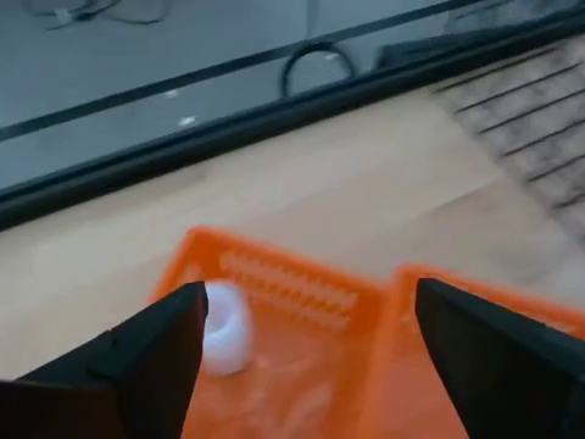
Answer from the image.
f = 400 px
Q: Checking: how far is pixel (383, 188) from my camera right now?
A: 305 mm
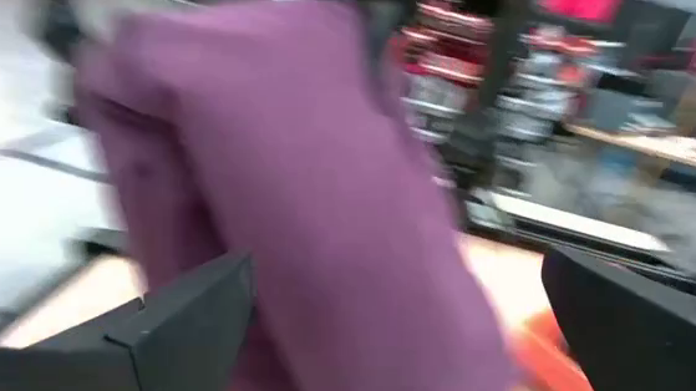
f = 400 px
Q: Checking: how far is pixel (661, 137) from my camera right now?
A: 1978 mm
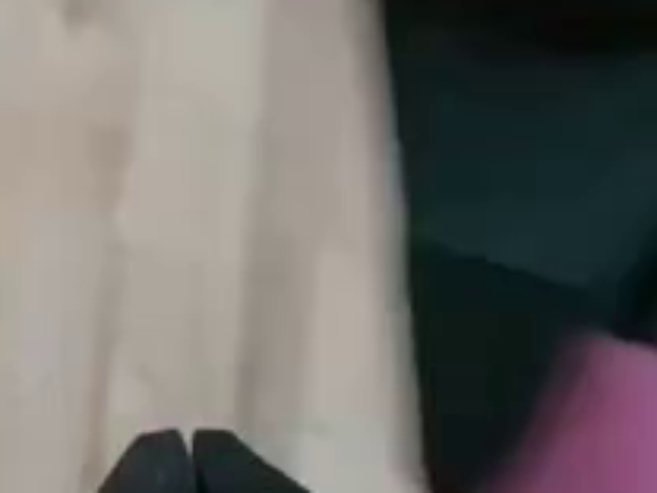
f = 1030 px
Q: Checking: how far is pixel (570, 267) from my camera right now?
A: 153 mm
